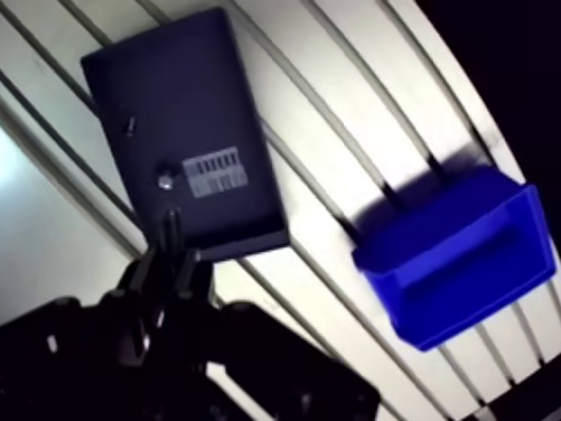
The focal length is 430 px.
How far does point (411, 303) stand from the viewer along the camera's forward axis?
419 mm

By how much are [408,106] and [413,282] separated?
0.586 feet

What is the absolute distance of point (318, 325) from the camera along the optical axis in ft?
1.448

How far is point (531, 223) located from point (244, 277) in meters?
0.280

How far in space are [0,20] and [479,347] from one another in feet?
2.077

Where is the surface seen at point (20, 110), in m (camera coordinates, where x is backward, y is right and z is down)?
(-0.352, -0.249, -0.099)

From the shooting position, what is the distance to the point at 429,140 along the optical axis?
1.213ft

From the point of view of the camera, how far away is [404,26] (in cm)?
34.1

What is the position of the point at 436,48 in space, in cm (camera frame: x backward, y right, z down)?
(-34.1, 13.8, -14.2)

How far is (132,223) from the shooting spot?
1.306ft

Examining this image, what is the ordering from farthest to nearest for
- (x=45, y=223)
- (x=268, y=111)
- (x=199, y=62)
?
(x=45, y=223) > (x=268, y=111) > (x=199, y=62)

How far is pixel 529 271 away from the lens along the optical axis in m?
0.355

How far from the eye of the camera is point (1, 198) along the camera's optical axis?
1.227 ft

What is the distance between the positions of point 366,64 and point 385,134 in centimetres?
6.4

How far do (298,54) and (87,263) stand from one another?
0.286 metres

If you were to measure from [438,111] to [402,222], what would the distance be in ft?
0.350

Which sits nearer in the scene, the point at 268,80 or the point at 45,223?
the point at 268,80

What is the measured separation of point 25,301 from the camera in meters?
0.420

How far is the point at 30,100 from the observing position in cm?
34.7

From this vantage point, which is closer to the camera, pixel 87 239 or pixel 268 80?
pixel 268 80

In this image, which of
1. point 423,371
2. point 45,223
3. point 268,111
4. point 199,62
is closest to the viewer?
point 199,62

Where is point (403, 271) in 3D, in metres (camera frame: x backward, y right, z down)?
(-0.419, 0.125, 0.061)

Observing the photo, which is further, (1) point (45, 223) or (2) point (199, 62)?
(1) point (45, 223)
